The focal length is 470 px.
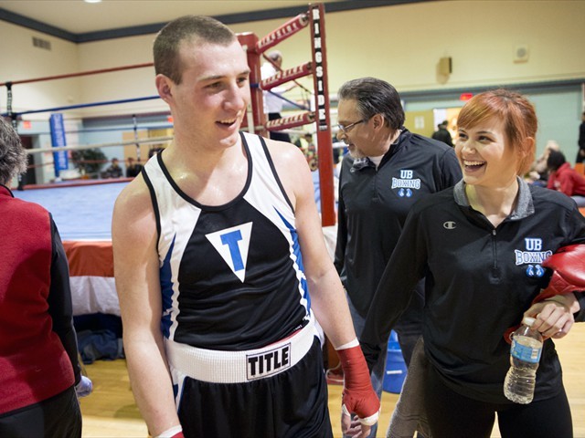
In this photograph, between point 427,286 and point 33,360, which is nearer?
point 33,360

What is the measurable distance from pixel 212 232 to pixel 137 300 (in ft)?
0.72

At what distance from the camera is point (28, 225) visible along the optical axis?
1.22 meters

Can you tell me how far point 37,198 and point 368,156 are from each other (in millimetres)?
4626

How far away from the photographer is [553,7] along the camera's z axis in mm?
9688

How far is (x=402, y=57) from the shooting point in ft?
34.1

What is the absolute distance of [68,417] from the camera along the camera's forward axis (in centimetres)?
131

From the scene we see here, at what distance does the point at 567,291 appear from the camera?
1.13 metres

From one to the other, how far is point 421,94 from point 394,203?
370 inches

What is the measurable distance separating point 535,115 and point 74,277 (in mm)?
2699

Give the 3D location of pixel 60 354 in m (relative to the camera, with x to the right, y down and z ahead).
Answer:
(-0.65, 0.38, 1.31)

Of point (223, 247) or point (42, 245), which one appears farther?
point (42, 245)

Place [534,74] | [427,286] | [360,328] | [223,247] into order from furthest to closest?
[534,74], [360,328], [427,286], [223,247]

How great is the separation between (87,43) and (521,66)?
10.5 metres

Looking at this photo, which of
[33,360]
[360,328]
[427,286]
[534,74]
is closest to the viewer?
[33,360]

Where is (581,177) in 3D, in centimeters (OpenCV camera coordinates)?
(366, -53, 595)

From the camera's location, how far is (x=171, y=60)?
973 mm

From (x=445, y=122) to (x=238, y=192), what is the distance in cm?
772

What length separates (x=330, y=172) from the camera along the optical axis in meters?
2.56

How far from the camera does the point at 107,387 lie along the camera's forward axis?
281 cm

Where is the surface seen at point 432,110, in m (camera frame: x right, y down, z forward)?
(3.12, -2.41, 10.45)

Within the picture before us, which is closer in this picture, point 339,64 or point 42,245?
point 42,245

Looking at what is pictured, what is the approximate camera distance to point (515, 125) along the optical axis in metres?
1.24
